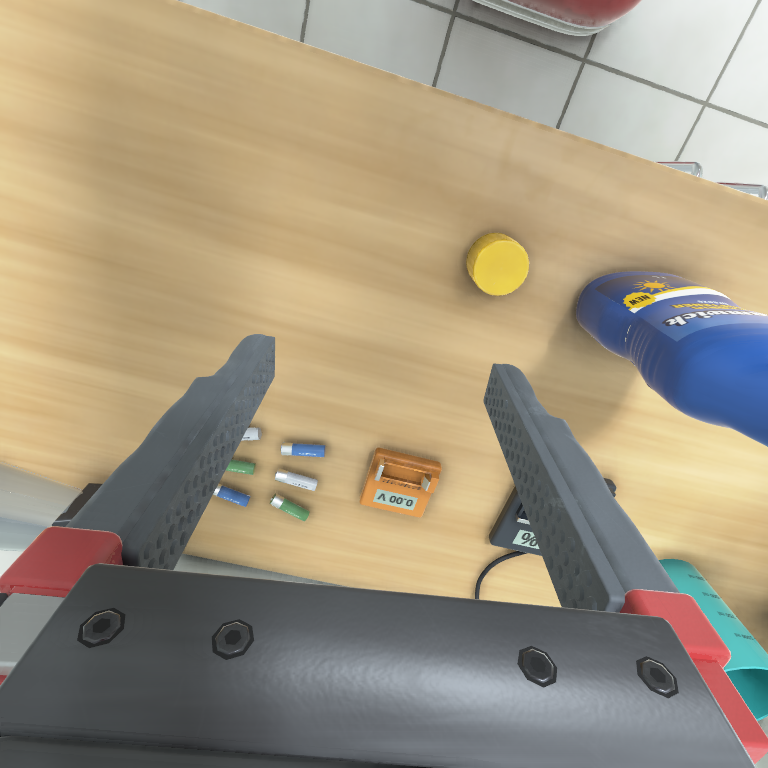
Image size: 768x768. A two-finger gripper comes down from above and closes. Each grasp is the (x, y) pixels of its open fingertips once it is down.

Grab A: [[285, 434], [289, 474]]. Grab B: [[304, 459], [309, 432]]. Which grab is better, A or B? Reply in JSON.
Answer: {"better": "B", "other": "blocked"}

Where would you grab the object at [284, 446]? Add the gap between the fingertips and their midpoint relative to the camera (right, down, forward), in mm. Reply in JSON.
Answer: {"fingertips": [[303, 434], [304, 458]], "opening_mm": 34, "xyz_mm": [-92, 72, 510]}

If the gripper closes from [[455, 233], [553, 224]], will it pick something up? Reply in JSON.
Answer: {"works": false, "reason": "slips"}

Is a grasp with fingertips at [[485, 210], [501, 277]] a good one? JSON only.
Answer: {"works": false, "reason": "finger_hits_object"}

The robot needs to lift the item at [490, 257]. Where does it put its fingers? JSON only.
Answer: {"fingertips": [[466, 288], [523, 230]]}

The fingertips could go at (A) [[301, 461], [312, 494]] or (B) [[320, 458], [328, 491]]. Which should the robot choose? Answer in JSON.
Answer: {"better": "A", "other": "misses"}

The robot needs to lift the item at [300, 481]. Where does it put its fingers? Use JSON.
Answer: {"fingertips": [[294, 489], [298, 462]]}

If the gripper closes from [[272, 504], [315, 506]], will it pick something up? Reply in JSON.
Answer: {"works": false, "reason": "slips"}

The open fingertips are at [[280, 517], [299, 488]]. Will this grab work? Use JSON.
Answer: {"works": true}

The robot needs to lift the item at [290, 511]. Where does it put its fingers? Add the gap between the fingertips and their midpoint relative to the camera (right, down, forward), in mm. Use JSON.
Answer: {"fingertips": [[282, 515], [299, 492]], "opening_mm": 45, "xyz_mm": [-116, 149, 549]}

